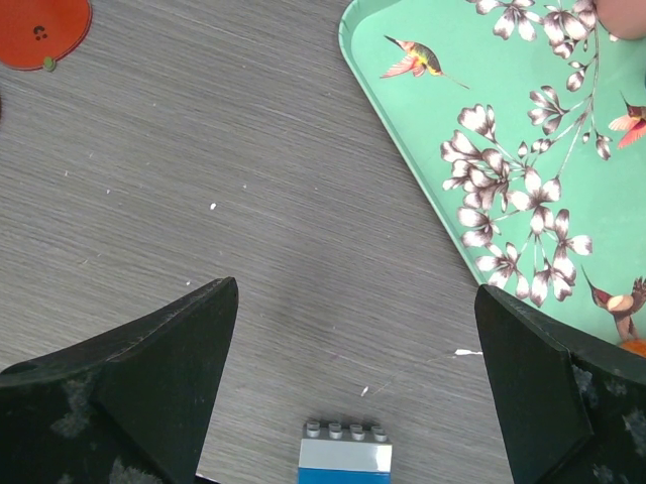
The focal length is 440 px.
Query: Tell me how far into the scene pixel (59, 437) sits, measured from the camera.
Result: Its depth is about 6.7 cm.
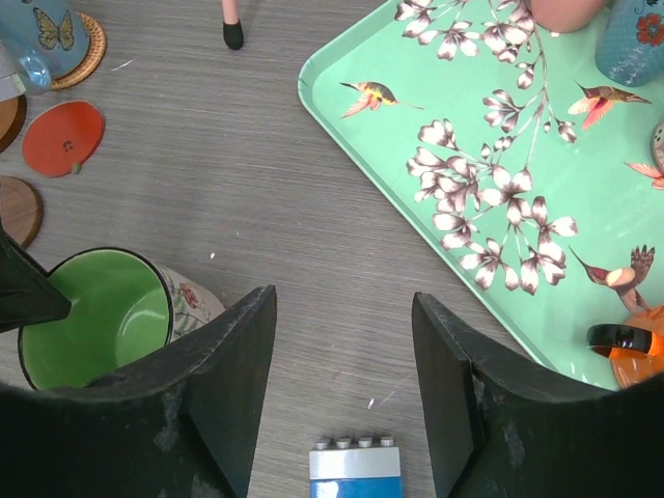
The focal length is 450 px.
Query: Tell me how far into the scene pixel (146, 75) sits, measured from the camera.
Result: Its depth is about 46.8 cm.
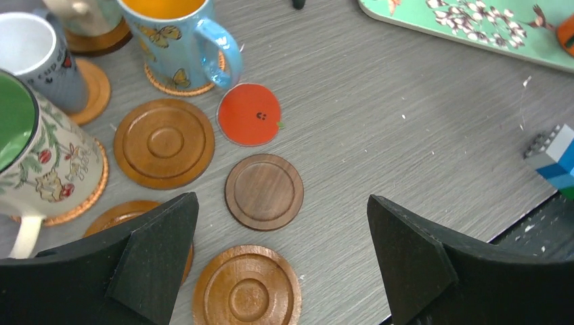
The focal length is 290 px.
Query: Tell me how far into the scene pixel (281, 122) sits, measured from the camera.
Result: Its depth is about 36.8 cm.
